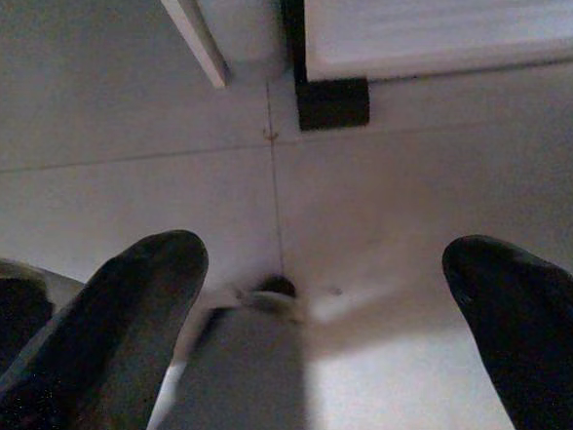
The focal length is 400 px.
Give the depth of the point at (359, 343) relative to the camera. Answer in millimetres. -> 598 millimetres
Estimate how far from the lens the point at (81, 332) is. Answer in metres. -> 0.064 metres
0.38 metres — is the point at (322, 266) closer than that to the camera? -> No
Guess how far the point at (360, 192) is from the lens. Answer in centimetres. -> 60.4 centimetres
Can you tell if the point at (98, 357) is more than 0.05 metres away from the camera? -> Yes
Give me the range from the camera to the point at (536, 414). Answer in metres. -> 0.069 metres
